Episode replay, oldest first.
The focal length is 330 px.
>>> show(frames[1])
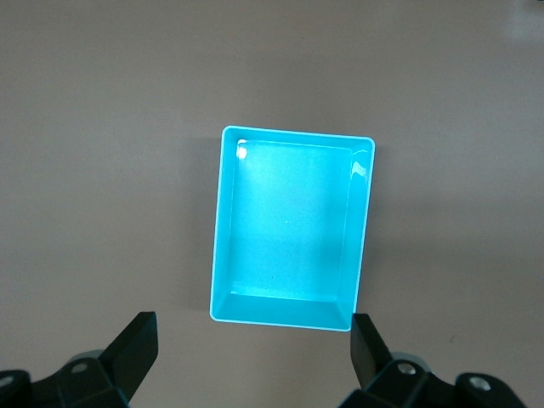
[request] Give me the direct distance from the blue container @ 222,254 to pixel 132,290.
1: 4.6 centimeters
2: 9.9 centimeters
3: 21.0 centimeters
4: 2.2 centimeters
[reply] 3
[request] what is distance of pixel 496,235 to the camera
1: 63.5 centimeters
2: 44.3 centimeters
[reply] 1
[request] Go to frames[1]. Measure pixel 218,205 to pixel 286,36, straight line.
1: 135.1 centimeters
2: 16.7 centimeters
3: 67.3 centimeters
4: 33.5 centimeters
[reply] 4
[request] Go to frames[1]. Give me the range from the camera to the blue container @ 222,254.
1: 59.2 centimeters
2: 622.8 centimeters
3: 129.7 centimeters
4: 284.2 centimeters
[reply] 1
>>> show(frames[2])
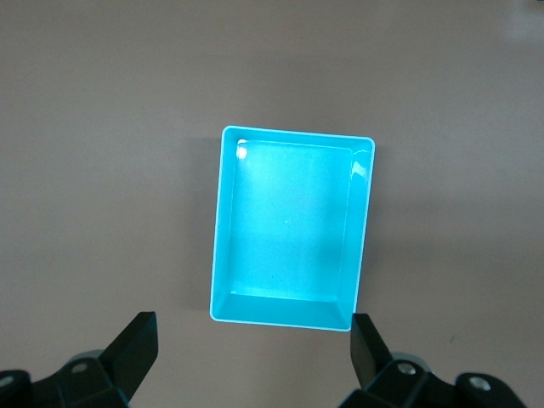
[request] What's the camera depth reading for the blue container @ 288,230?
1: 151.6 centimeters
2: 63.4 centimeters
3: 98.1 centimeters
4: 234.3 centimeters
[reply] 2
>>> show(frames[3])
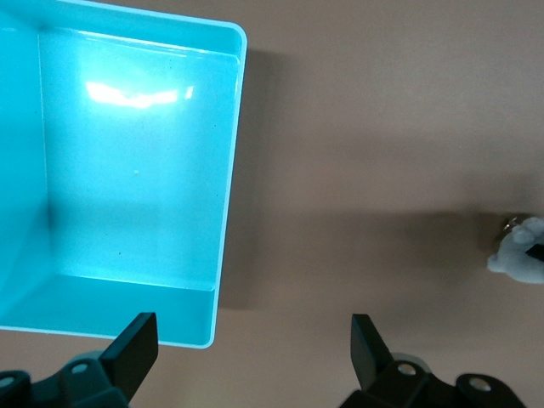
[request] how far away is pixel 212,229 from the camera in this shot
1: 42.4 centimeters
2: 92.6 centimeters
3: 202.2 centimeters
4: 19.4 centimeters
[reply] 1
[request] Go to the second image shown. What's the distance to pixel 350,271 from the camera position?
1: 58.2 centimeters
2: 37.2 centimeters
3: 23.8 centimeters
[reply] 1
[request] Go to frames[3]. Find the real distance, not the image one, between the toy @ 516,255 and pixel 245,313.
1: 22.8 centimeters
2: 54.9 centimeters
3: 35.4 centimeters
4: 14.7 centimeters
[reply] 3
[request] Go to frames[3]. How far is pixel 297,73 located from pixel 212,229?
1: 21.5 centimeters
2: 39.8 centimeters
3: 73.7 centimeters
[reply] 1
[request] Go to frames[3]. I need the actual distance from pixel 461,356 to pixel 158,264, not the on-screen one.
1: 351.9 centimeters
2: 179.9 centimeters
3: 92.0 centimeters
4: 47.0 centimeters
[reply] 4
